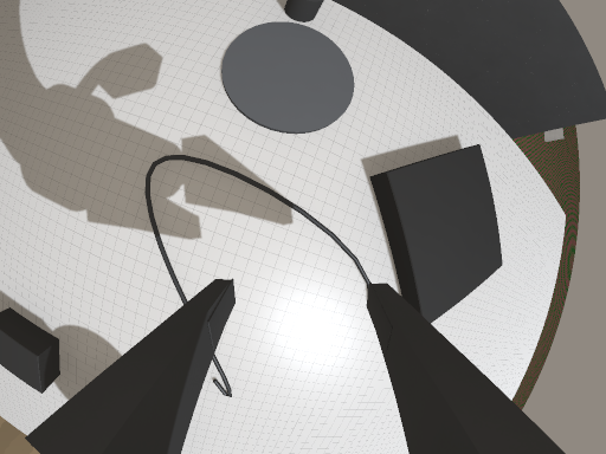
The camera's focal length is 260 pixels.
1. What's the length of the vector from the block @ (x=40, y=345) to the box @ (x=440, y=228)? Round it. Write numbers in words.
thirteen inches
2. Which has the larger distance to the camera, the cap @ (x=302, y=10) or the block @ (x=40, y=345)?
the cap
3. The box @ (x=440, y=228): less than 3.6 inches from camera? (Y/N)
N
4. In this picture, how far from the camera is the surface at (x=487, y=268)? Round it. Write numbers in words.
eight inches
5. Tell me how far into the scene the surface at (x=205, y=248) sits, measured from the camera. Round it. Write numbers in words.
six inches
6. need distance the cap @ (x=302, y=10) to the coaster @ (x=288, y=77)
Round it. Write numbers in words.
three inches
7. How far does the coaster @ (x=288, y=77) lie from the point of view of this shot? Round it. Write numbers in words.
seven inches
